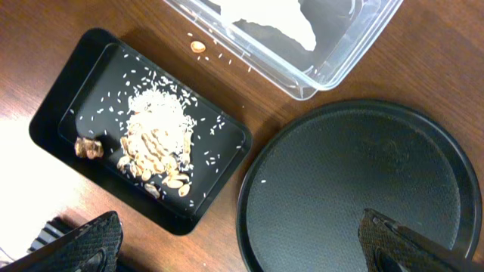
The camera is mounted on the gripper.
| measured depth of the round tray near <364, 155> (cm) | 37.7 |
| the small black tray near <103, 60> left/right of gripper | left |
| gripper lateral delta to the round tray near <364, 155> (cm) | 18.7 right |
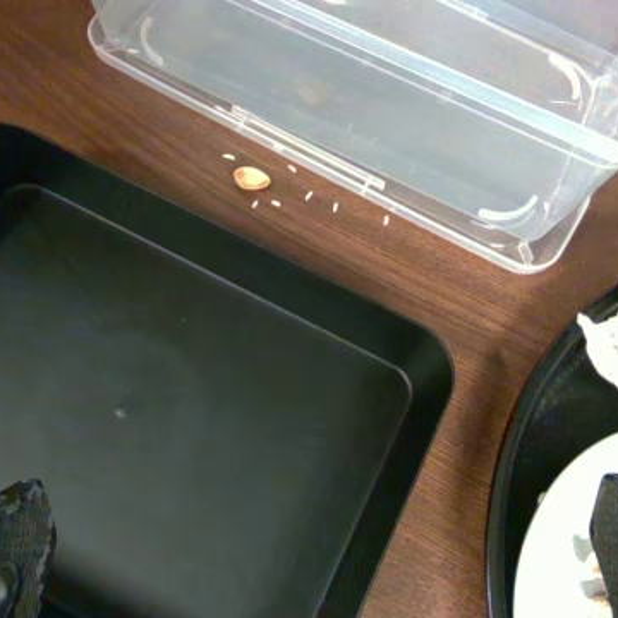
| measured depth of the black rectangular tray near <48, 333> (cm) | 28.1 |
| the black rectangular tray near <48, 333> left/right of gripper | left |
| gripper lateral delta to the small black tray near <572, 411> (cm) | 12.8 right |
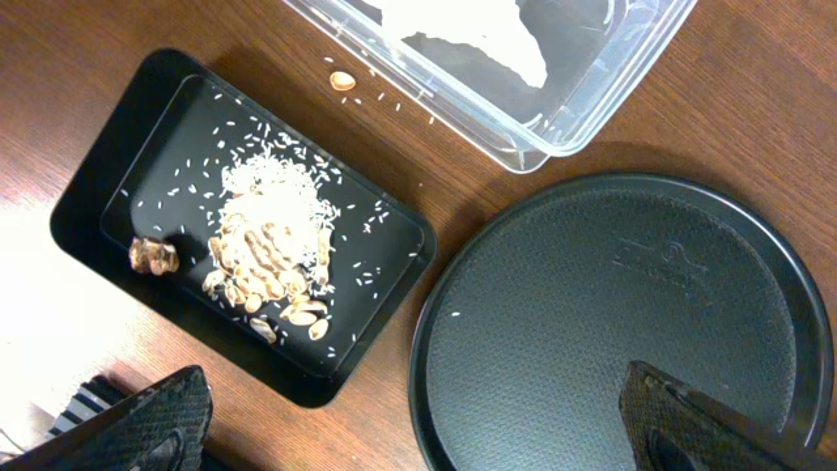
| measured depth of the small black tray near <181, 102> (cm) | 36.4 |
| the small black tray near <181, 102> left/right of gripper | left |
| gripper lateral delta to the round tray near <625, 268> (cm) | 18.3 right |
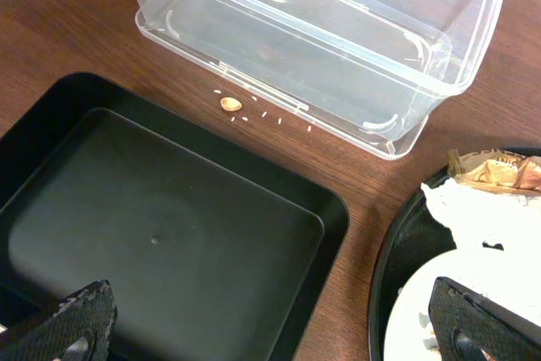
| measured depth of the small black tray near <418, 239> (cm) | 29.1 |
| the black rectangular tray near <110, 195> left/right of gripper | left |
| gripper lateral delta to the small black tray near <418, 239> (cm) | 12.8 right |
